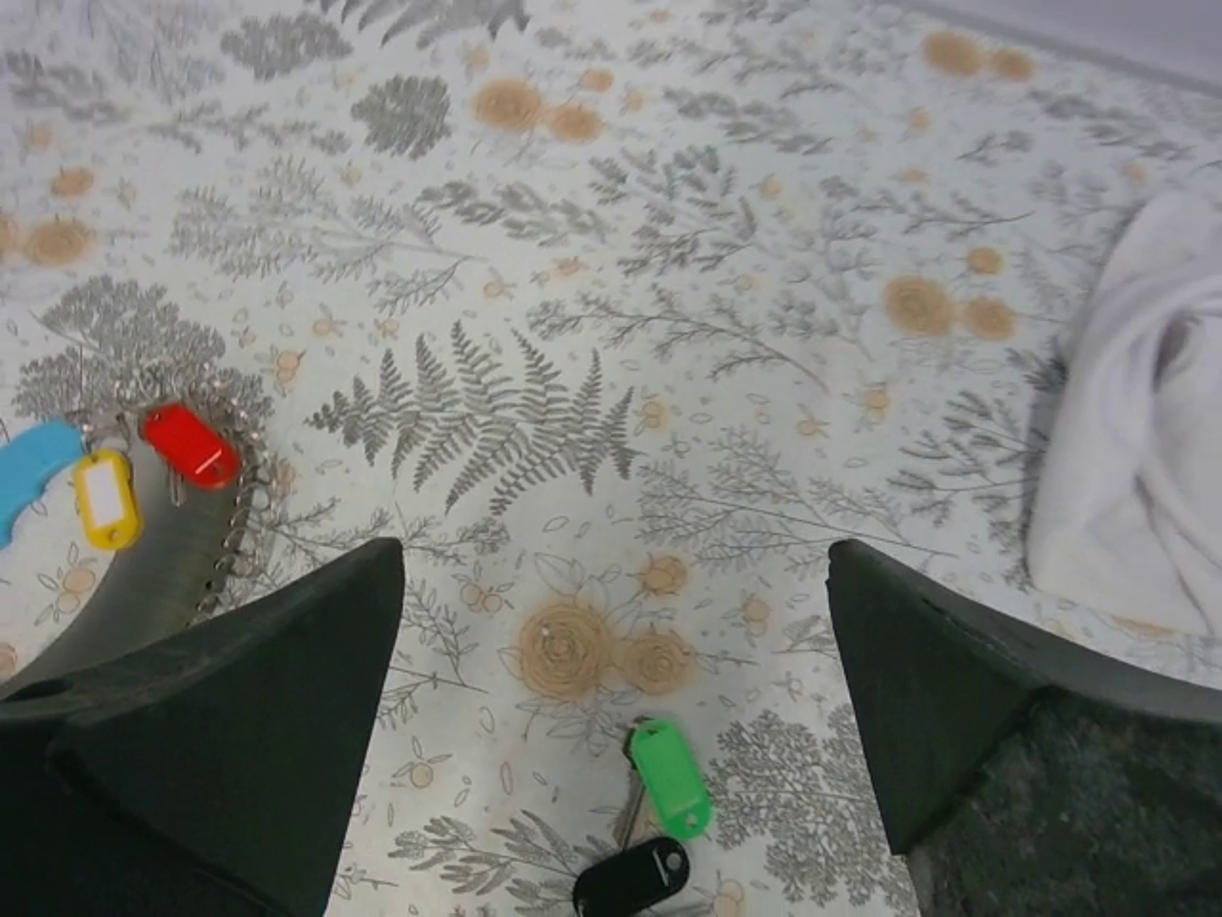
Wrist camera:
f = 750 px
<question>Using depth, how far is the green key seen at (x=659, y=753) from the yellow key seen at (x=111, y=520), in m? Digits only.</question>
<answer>0.260</answer>
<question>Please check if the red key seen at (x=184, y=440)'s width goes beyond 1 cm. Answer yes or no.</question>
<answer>yes</answer>
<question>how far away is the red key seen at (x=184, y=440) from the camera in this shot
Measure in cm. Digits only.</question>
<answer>33.8</answer>
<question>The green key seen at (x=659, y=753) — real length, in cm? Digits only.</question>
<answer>5.0</answer>
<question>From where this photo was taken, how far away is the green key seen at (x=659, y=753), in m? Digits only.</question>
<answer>0.310</answer>
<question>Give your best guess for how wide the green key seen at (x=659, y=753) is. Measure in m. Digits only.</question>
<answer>0.023</answer>
